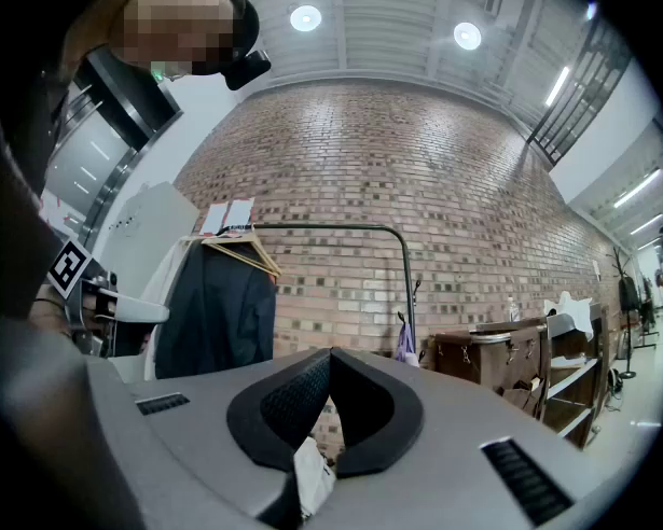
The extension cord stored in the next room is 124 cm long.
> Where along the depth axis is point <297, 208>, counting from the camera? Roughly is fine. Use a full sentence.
Seen from the camera, point <297, 208> lies at a depth of 1.09 metres.
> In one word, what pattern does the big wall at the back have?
Brick
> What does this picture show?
It shows a fisheye view of a room with a brick wall, dark clothing on a hanger on a metal rack, and brown wooden furniture to the right.
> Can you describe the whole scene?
A wide fisheye camera looks over a grey gripper with black parts towards a large brick wall under a white ceiling with bright lights. On the left, dark clothing hangs from a rack beside a black-and-white square marker, and a person with a blurred face is at the upper left. On the right are a brown case-like piece and a wooden shelf unit with a white cloth on top.
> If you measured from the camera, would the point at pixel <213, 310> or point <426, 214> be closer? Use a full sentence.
Between the point at pixel <213, 310> and point <426, 214>, the lens is nearest to the point at pixel <213, 310>.
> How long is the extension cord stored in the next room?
124 cm
